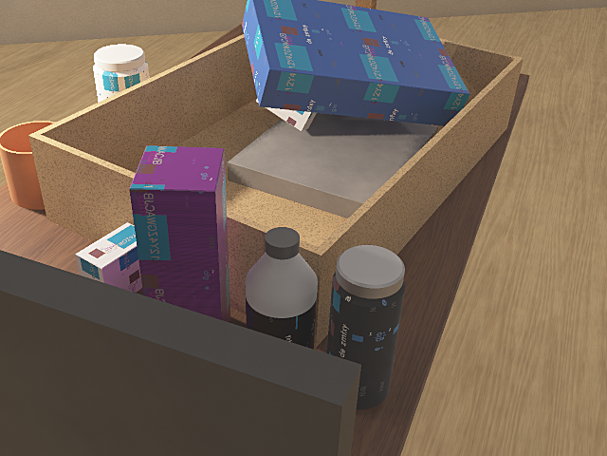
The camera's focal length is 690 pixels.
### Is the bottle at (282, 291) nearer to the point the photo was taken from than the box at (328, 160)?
yes

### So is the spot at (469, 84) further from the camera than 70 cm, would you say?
yes

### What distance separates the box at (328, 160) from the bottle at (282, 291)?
39.3 cm

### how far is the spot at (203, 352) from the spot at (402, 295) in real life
35.5 cm

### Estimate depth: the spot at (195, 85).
102.3 cm

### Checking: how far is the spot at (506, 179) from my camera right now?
218.0 cm

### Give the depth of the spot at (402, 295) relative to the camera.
57.6 cm

